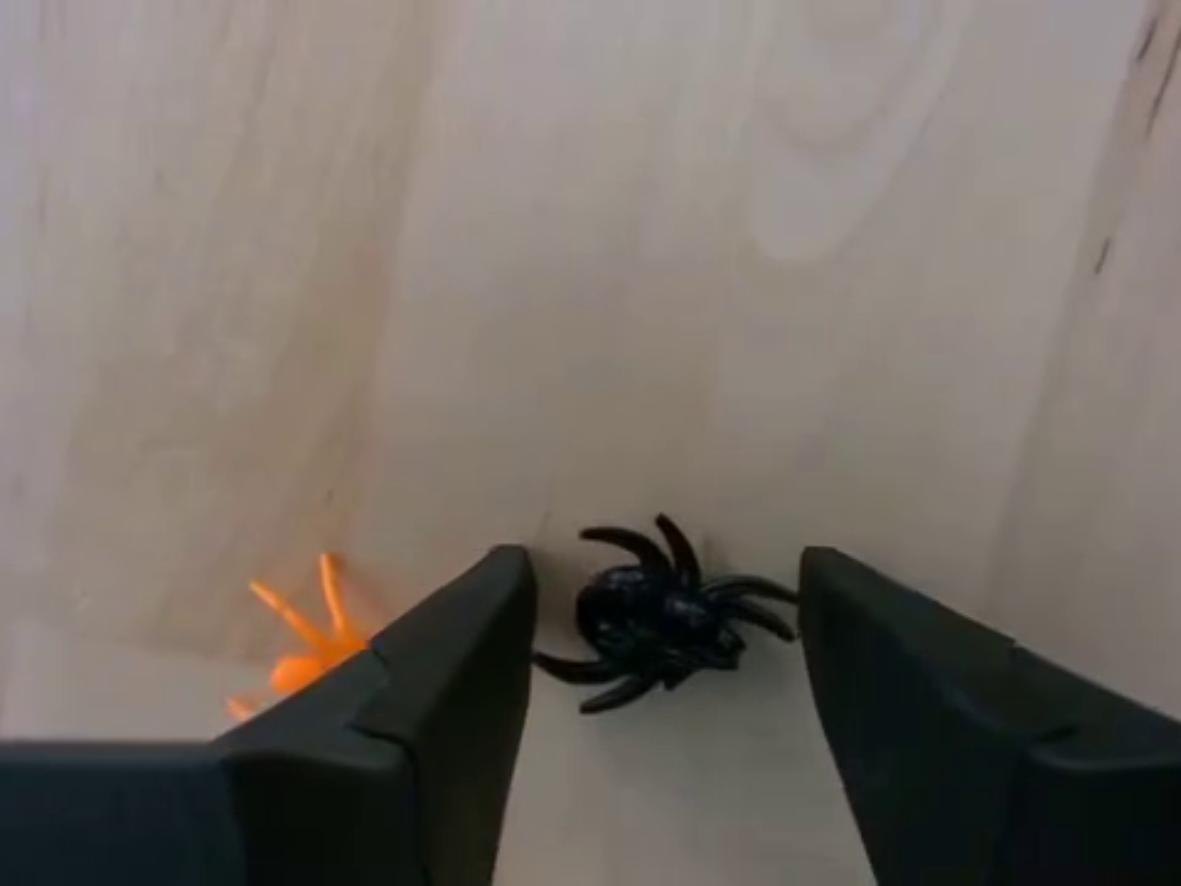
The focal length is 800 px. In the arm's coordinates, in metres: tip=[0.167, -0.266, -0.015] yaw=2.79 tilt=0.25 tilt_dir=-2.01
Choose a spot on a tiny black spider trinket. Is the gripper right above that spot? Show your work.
Tiny black spider trinket: at (658, 623)
Spot straight below the gripper: (679, 588)
Offset right in the image ≈ -0.004 m
Offset up in the image ≈ -0.005 m
Image right, in the arm's axes = (cos(yaw), sin(yaw)) = (cos(2.79), sin(2.79)) = (-0.939, 0.344)
Image up, in the arm's axes = (-sin(yaw), cos(yaw)) = (-0.344, -0.939)
Move = offset right × image right + offset up × image up = -0.004 × (-0.939, 0.344) + (-0.005) × (-0.344, -0.939) = (0.005, 0.003) m
New position = tip + move = (0.167, -0.266) + (0.005, 0.003) = (0.172, -0.263) m
Distance to move = √(0.005² + 0.003²) = 0.006 m
Lined up (within 0.02 m)? 0.006 < 0.02, so yes
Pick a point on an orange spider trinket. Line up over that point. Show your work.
Orange spider trinket: at (301, 650)
Spot straight below the gripper: (679, 588)
Offset right in the image ≈ -0.052 m
Offset up in the image ≈ -0.009 m
Image right, in the arm's axes = (cos(yaw), sin(yaw)) = (cos(2.79), sin(2.79)) = (-0.939, 0.344)
Image up, in the arm's axes = (-sin(yaw), cos(yaw)) = (-0.344, -0.939)
Move = offset right × image right + offset up × image up = -0.052 × (-0.939, 0.344) + (-0.009) × (-0.344, -0.939) = (0.052, -0.009) m
New position = tip + move = (0.167, -0.266) + (0.052, -0.009) = (0.219, -0.275) m
Distance to move = √(0.052² + (-0.009)²) = 0.053 m
Already lined up (within 0.02 m)? 0.053 ≥ 0.02, so no
